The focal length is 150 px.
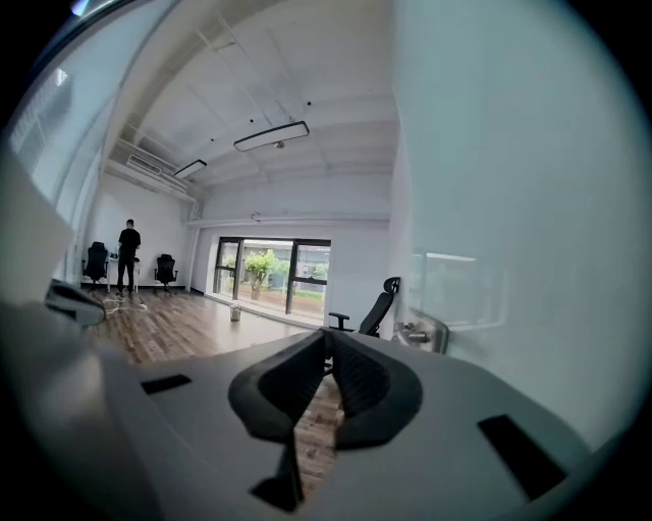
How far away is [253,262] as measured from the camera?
3.890 metres

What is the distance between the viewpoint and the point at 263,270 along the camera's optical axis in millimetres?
3767

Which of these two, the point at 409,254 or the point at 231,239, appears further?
the point at 231,239

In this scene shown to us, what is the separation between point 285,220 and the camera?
2891mm

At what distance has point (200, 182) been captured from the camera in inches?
148.98

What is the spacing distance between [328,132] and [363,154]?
2.510ft

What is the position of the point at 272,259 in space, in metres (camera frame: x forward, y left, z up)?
(3.716, 1.307, -0.108)

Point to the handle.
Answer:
(422, 336)

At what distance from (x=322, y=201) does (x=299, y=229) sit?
0.797 metres

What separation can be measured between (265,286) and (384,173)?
3.739 meters

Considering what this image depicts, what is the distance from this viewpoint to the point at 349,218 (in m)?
2.507

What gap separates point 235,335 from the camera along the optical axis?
2057 millimetres

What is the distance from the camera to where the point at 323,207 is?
9.784 ft

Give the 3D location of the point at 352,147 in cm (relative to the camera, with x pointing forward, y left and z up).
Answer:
(240.3, -50.8, 196.1)

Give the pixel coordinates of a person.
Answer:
(126, 254)

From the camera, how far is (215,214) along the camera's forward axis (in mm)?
3922

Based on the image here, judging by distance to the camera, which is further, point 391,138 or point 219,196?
point 219,196

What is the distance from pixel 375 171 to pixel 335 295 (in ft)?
8.399

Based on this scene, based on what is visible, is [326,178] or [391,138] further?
[326,178]
